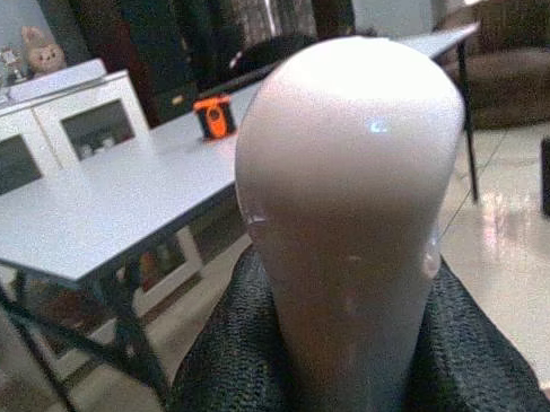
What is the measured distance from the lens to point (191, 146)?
3.339 ft

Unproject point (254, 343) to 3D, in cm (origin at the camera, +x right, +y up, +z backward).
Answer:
(-0.3, -1.9, -6.2)

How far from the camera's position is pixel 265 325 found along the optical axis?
0.209 feet

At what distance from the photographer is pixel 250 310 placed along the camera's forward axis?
0.214ft

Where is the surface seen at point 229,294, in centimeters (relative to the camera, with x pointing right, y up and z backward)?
(-0.7, -1.4, -7.2)

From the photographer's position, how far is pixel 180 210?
2.177 feet

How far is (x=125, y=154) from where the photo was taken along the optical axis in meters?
1.130

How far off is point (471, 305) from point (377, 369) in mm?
22

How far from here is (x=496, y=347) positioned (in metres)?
0.061

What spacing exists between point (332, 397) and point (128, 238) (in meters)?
0.595

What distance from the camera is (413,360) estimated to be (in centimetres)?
6.3

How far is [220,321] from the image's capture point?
6.6 cm

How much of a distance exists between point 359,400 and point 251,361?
0.016 metres

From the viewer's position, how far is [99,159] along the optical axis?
3.817ft

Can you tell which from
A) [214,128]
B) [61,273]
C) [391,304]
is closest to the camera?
[391,304]

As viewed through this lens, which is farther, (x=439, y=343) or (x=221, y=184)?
(x=221, y=184)

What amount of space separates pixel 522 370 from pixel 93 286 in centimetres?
60.4

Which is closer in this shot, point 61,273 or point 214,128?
point 61,273

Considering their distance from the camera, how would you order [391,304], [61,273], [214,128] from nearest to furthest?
[391,304] < [61,273] < [214,128]

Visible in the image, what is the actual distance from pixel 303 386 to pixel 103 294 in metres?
0.594

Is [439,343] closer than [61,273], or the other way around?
[439,343]

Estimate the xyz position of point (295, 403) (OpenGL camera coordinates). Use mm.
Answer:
(3, -29, -67)

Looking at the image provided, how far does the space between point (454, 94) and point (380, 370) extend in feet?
0.132
